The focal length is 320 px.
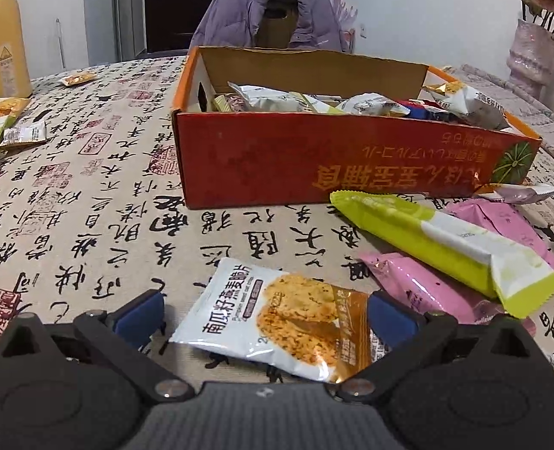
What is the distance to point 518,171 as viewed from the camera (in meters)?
0.243

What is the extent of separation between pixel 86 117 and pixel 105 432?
0.399 m

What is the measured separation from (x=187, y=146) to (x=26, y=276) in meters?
0.133

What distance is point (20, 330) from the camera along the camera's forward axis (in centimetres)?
6.7

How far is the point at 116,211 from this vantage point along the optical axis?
20.6cm

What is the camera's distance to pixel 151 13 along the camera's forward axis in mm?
3526

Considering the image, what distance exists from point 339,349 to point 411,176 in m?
0.150

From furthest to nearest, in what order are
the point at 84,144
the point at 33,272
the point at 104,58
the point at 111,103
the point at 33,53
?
the point at 104,58 → the point at 33,53 → the point at 111,103 → the point at 84,144 → the point at 33,272

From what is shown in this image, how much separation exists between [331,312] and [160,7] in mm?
4845

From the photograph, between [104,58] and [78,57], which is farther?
[104,58]

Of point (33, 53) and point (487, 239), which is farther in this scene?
point (33, 53)

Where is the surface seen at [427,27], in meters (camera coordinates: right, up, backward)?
(0.679, 0.868, -1.106)

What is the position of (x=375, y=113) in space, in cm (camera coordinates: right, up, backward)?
(10.5, 11.6, -31.1)

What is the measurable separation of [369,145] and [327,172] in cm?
3.4

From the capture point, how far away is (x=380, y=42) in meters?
1.529

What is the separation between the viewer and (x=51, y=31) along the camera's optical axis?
1.754 metres

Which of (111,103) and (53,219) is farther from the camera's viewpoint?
(111,103)

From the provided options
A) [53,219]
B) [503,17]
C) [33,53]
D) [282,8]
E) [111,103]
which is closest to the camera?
[53,219]

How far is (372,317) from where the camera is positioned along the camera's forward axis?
12.8cm

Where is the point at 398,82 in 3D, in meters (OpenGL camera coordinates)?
(0.174, 0.200, -0.399)

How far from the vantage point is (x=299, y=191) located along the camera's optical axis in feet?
0.717

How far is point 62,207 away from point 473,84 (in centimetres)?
88.1

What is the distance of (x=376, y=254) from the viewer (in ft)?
0.585
